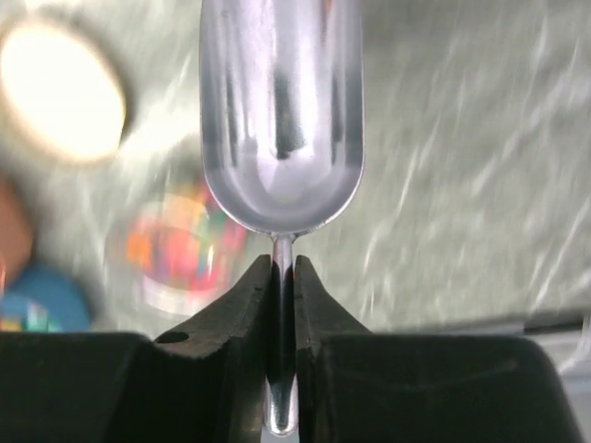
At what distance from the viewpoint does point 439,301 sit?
32.9cm

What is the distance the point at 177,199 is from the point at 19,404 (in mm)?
219

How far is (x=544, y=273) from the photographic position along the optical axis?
0.993 feet

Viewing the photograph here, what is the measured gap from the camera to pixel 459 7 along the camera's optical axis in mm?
197

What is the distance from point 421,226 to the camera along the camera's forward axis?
11.16 inches

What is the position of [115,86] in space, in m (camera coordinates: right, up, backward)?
(-0.109, 0.082, -0.235)

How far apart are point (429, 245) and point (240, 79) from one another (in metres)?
0.214

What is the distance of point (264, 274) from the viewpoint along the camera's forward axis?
0.397ft

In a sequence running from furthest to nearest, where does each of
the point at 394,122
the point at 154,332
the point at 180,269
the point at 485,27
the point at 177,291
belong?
the point at 154,332
the point at 177,291
the point at 180,269
the point at 394,122
the point at 485,27

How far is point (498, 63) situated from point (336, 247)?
16.0 cm

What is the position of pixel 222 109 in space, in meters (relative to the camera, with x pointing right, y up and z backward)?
(-0.025, 0.038, -0.131)

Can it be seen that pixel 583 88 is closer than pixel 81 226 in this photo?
Yes

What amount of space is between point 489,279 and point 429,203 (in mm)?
95

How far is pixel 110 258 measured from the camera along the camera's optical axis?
327mm

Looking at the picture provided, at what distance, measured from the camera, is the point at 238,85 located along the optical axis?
129 millimetres

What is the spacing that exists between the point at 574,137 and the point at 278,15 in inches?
8.05

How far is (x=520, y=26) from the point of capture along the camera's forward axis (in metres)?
0.200

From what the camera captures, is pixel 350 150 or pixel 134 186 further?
pixel 134 186

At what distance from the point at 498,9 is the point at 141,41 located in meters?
0.192

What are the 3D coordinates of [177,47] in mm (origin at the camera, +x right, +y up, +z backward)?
(-67, 98, -219)

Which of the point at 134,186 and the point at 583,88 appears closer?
the point at 583,88

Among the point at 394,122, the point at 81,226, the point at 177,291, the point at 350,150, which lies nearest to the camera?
the point at 350,150

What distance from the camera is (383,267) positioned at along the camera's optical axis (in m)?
0.310
